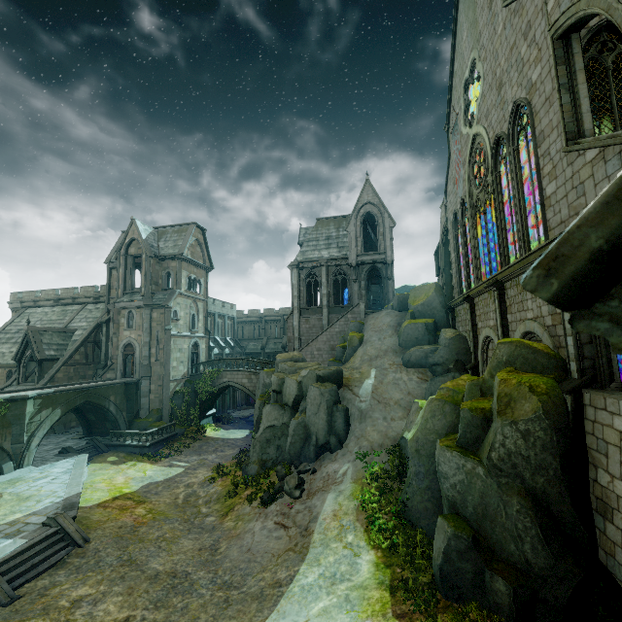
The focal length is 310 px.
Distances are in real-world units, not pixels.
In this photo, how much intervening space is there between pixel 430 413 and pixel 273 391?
1219cm

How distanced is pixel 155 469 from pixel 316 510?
49.3 ft

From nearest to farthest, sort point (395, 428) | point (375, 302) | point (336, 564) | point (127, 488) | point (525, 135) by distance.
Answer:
point (336, 564) → point (525, 135) → point (395, 428) → point (127, 488) → point (375, 302)

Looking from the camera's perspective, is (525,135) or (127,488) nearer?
(525,135)

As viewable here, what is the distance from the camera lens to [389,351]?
24.6 metres

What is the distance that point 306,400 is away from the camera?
19.2 metres

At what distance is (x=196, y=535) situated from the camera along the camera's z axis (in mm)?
15289

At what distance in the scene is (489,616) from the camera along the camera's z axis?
7.75 m

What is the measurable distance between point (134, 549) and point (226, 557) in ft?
13.1

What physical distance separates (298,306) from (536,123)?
85.9 feet

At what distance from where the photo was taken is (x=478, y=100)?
18047 millimetres

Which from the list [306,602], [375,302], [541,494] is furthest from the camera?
[375,302]

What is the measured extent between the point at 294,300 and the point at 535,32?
2729cm

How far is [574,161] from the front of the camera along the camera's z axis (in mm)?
10023

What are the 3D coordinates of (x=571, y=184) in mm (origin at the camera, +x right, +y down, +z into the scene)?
(8587, -4174, 10234)

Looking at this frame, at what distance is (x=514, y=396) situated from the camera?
945 centimetres

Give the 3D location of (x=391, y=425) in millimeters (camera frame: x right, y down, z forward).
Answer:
(4544, 6472, 17625)

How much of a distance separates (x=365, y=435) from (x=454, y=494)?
7.57m

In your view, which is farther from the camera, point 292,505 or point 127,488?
point 127,488

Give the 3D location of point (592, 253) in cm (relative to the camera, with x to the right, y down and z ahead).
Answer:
(52, -11, 58)

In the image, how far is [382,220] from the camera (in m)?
33.8

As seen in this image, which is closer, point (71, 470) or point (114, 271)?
point (71, 470)

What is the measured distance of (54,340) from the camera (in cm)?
3177
